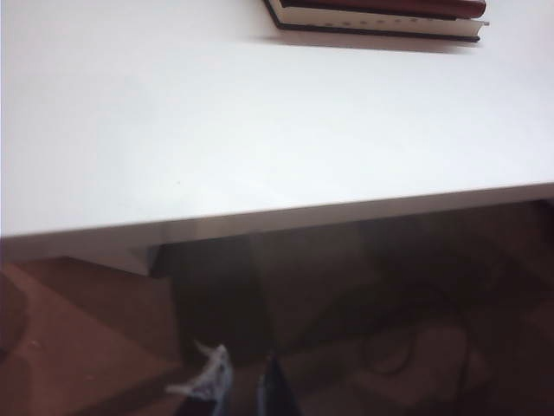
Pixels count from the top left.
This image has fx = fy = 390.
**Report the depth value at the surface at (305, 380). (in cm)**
91.5 centimeters

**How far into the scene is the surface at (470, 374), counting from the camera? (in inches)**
40.5 inches

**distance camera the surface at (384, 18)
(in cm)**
37.8 centimeters

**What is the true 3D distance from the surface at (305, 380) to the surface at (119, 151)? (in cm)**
82.3 centimeters

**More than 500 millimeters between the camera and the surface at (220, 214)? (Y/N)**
N

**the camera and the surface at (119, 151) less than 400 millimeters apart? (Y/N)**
Y

